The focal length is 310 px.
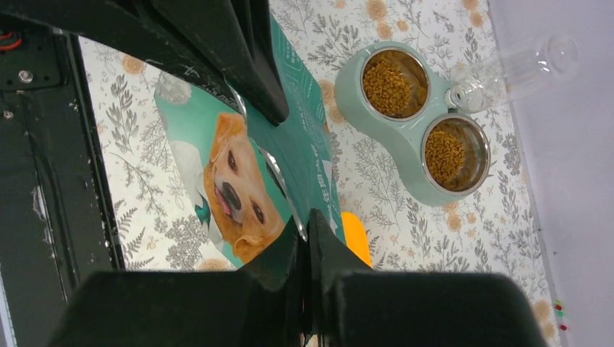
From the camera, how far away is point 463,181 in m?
0.525

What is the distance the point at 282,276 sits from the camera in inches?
2.85

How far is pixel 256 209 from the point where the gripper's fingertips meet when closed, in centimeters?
5.2

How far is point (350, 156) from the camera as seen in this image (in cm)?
51.3

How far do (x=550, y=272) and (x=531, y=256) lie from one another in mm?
59

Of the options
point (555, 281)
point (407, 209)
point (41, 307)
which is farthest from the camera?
point (555, 281)

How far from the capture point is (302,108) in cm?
19.9

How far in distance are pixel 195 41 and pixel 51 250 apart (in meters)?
0.446

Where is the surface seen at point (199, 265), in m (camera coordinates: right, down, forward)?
(-0.158, 0.127, 0.445)

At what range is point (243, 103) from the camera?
0.392 feet

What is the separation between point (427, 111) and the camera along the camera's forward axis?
495mm

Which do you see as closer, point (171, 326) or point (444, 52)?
point (171, 326)

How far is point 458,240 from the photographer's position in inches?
21.86

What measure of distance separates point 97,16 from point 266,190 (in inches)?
4.46

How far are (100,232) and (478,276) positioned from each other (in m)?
0.489

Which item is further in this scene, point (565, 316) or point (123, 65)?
point (565, 316)

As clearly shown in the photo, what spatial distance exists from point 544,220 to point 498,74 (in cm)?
35.9

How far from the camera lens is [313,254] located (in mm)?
90

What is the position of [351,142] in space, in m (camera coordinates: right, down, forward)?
(0.068, -0.056, 0.515)

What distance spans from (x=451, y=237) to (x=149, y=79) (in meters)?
0.549

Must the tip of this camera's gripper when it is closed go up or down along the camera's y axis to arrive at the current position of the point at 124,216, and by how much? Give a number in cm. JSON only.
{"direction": "down", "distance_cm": 3.6}

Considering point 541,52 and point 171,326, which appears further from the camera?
point 541,52

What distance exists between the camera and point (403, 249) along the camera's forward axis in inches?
20.73

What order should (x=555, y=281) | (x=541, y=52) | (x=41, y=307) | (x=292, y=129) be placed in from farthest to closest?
(x=555, y=281)
(x=41, y=307)
(x=541, y=52)
(x=292, y=129)

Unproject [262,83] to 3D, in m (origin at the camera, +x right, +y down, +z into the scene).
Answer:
(-0.018, -0.036, 0.120)

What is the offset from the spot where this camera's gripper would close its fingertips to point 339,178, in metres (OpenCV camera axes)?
(0.048, -0.016, 0.356)

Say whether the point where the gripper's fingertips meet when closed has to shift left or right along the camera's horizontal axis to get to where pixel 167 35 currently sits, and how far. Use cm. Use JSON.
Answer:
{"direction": "left", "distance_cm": 4.0}
